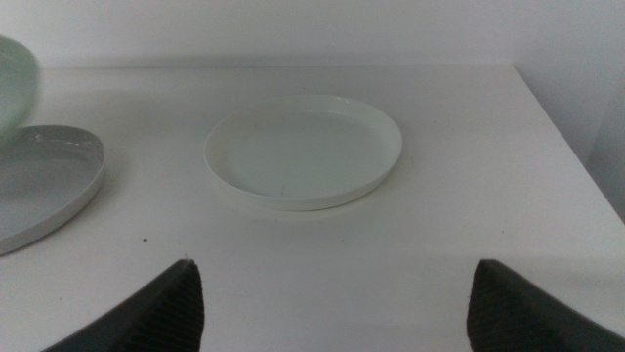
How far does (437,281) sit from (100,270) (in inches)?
9.26

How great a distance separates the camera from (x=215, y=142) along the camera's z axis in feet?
1.40

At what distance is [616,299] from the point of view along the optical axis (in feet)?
0.92

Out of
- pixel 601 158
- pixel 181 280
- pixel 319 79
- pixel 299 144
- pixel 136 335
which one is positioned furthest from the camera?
pixel 601 158

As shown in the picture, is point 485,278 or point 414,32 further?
point 414,32

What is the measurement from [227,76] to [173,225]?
0.30 m

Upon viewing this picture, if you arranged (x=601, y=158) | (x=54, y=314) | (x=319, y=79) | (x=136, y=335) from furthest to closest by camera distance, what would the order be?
(x=601, y=158) > (x=319, y=79) > (x=54, y=314) > (x=136, y=335)

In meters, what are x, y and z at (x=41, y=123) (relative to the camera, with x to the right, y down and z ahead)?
(-0.301, -0.062, 0.505)

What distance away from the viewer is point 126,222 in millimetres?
358

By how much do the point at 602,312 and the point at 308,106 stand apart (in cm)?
32.9

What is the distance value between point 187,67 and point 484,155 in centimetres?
42.0

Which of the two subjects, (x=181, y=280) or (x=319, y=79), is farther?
(x=319, y=79)

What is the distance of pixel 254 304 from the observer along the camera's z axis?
0.941ft

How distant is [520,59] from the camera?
59.3 cm

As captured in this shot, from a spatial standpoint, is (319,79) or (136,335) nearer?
(136,335)

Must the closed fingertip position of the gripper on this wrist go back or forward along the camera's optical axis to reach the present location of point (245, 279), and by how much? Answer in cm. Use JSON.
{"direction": "forward", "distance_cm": 18.5}

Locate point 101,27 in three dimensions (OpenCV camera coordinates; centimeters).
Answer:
(-27.9, -20.5, 60.4)

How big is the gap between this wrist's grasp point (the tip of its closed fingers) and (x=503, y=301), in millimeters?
42

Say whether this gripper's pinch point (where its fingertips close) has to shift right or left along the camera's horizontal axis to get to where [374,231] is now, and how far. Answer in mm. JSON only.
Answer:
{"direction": "right", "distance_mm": 45}

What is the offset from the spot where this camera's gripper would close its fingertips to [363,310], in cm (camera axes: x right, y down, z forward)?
(2.9, 5.1, 16.0)

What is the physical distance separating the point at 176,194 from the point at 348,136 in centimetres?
17.8

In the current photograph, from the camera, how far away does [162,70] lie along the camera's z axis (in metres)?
0.62

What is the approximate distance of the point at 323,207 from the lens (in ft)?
1.17

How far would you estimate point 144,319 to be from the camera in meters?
0.09

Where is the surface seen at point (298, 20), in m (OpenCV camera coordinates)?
(-0.010, -0.208, 0.582)

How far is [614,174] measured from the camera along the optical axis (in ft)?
2.03

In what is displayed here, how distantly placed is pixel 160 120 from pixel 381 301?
1.101 feet
